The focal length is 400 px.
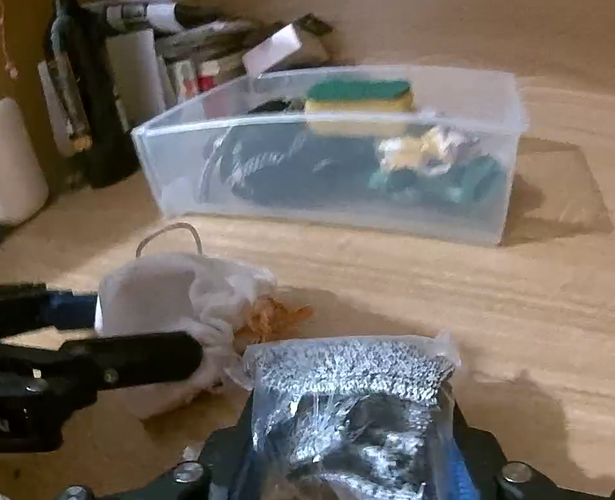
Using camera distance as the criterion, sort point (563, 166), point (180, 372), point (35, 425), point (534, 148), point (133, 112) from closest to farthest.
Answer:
point (35, 425)
point (180, 372)
point (563, 166)
point (534, 148)
point (133, 112)

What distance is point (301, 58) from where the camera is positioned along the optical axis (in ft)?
1.329

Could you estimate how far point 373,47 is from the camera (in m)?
0.418

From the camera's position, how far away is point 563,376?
5.10 inches

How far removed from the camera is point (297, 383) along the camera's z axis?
99 millimetres

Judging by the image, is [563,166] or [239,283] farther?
[563,166]

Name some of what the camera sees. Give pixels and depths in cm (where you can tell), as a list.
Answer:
- dark wine bottle (81, 67): 34.3 cm
- cream mug (6, 158)

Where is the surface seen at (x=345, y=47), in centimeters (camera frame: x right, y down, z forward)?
(4.0, -24.7, 43.3)

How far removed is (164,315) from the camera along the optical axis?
0.147 metres

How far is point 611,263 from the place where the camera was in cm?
17.7

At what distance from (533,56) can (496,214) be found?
0.909 feet

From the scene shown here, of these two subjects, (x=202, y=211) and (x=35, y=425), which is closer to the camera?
(x=35, y=425)

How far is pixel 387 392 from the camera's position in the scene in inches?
3.51

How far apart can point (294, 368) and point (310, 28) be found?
42.4 cm

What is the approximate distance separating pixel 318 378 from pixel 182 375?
0.064m

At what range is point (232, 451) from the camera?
8.2cm

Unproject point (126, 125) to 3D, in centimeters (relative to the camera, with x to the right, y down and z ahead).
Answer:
(-21.2, -15.0, 41.2)

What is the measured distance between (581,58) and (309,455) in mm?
447
